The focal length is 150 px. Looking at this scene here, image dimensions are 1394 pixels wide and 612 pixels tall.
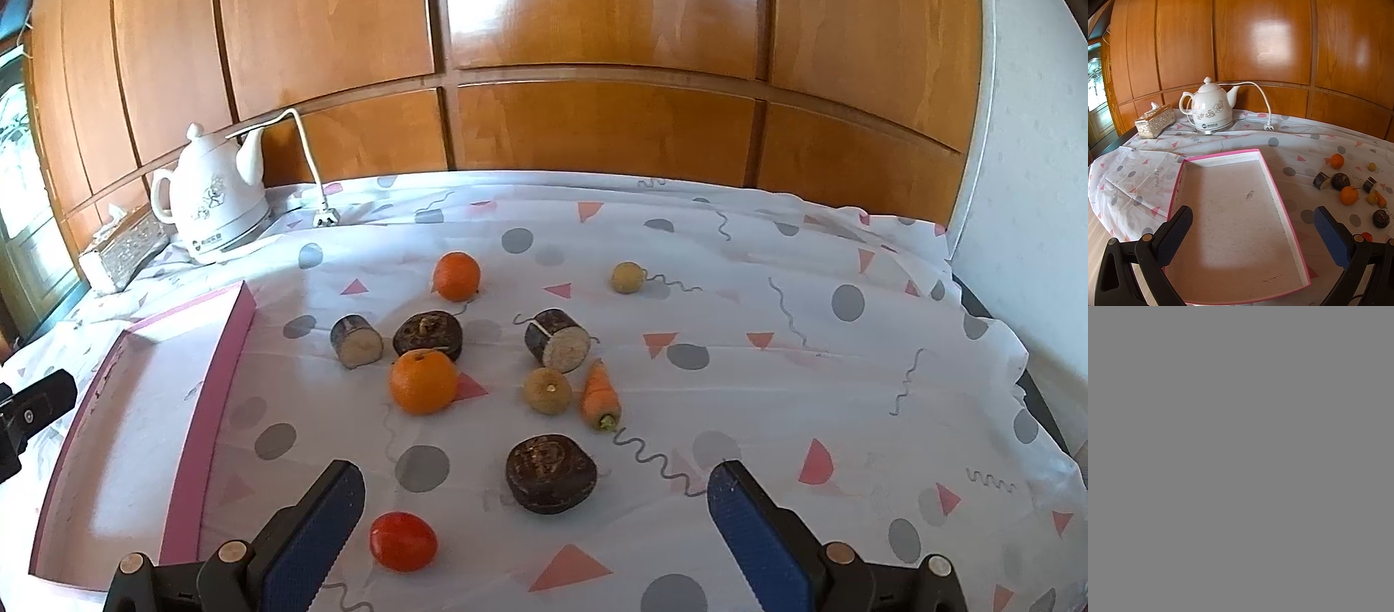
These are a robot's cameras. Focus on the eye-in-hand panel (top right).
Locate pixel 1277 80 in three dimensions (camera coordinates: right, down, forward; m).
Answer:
(0.130, -0.273, 0.477)

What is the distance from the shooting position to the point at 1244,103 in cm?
57.6

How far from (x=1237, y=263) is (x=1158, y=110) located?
0.64m

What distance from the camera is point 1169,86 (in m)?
0.66

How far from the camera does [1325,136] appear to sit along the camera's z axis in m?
0.39

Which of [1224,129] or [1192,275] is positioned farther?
[1224,129]

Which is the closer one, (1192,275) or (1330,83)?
(1192,275)

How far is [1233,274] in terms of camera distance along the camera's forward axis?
145 mm

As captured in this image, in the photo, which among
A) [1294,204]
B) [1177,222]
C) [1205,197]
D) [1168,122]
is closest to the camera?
[1177,222]

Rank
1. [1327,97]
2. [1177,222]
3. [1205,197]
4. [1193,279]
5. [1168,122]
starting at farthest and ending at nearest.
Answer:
[1168,122]
[1327,97]
[1205,197]
[1193,279]
[1177,222]

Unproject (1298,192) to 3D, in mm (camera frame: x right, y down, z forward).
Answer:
(112, 78, 262)

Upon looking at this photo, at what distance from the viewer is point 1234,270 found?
0.15m

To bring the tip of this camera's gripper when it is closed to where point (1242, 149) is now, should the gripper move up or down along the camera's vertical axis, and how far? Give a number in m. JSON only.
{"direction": "up", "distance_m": 0.055}

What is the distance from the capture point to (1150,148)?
1.536ft

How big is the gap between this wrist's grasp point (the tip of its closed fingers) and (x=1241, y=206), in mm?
127

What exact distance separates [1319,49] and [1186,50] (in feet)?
1.82

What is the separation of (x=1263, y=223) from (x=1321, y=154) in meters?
0.27

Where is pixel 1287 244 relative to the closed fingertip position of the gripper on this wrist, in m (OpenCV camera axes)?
(0.057, 0.090, 0.047)

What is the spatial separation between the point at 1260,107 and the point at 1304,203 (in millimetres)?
430

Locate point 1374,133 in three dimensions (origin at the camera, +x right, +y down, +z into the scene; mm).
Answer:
(549, -99, 406)

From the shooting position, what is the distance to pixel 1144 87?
711 mm

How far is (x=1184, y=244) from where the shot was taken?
184mm

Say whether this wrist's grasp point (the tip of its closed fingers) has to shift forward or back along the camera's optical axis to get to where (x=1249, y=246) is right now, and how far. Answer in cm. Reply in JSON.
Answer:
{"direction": "forward", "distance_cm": 5.4}

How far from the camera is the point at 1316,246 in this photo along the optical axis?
0.541 feet

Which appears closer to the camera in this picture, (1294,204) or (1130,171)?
(1294,204)

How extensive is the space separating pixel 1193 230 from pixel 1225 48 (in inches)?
23.82

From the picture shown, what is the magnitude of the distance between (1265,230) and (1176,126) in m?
0.57
